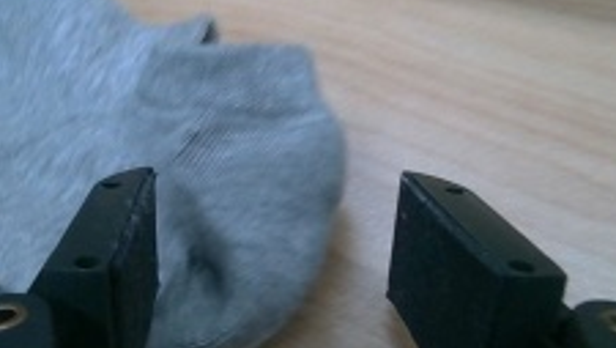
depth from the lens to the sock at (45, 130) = 13 centimetres
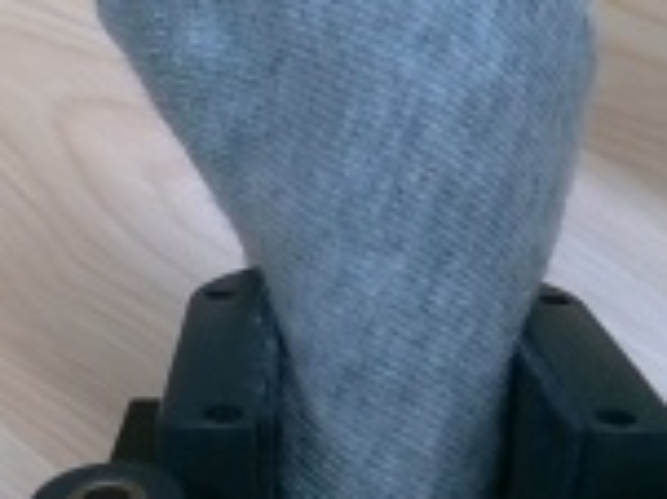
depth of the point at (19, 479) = 13 centimetres
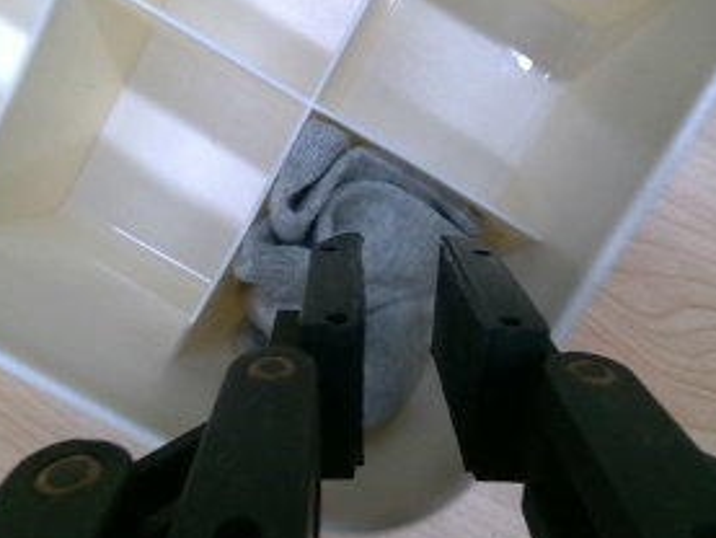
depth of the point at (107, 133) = 16 centimetres
